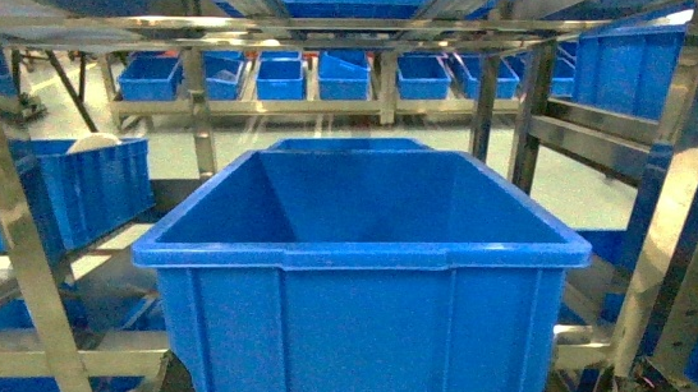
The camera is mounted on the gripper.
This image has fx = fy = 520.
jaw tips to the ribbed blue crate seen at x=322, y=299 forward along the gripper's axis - 26.0 centimeters
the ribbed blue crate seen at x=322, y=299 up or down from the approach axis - Down
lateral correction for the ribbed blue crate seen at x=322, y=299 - Left
